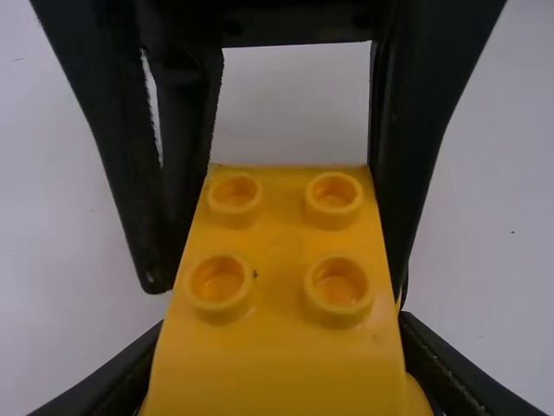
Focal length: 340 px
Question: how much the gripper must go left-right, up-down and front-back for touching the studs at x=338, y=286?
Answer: 10 millimeters right / 32 millimeters up / 19 millimeters back.

